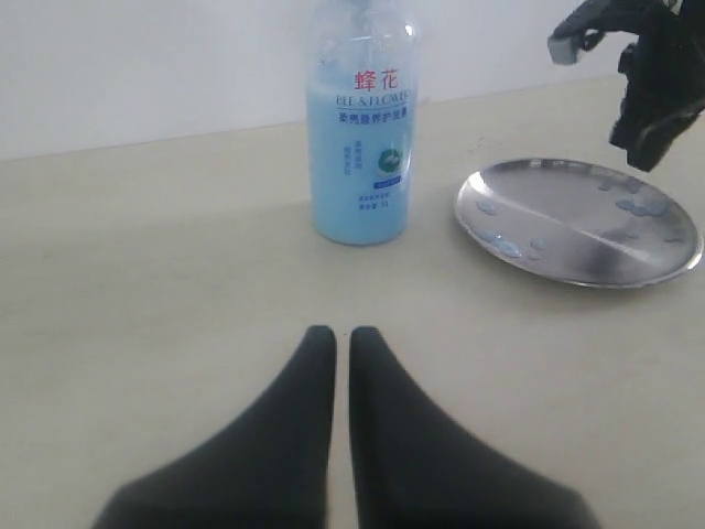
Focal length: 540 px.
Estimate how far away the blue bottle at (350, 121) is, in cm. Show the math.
Real span ≈ 8.1 cm
Opposite edges: (307, 121), (414, 123)
Span in pixels = √((414 − 307)² + (123 − 121)²) = 107 px
Depth = focal length × real span / span in pixels = 540 × 8.1 / 107 = 40.9 cm
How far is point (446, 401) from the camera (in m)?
0.326
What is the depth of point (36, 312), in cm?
39.6
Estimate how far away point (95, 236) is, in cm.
47.5
